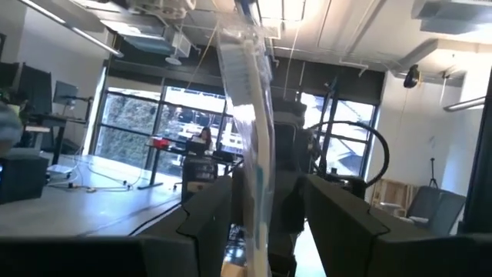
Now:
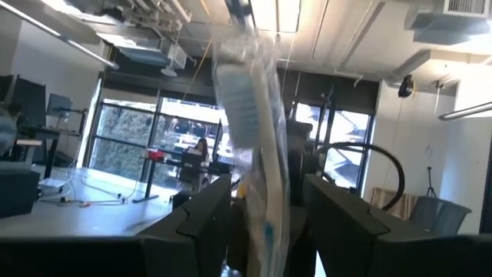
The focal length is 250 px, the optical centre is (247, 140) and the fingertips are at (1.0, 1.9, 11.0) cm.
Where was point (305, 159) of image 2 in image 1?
[297, 134]
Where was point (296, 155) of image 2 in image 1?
[288, 128]
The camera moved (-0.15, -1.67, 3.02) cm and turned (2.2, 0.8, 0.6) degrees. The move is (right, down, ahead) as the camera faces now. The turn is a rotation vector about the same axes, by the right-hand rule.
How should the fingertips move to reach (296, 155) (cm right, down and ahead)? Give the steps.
Same point in image 1: (288, 128)
Lens distortion: small
Without the rotation = (288, 128) rotated by (-2.2, -0.8, -0.6) degrees = (284, 137)
Shift in y = 137 - 155 = -18 px
Pixels from centre = 137 - 140 = -3 px
Depth = (focal length * move down - pixels from centre * move ahead) / shift = (250 * (-1.67) - (-3) * 3.02) / (-18) = (-417.5 - (-9.06)) / (-18) = -408.44 / (-18) = 22.7 cm
Right of the camera = (x - centre x) * depth / focal length = (296 - 247) * 22.7 / 250 = 4.4 cm
Down from the camera = (y - centre y) * depth / focal length = (155 - 140) * 22.7 / 250 = 1.4 cm
From the fingertips = (right, down, depth) - fingertips = (4.4, 1.4, 22.7) - (1.0, 1.9, 11.0) = (3.4, -0.5, 11.7) cm
If I closed now, would that point be between the fingertips? no
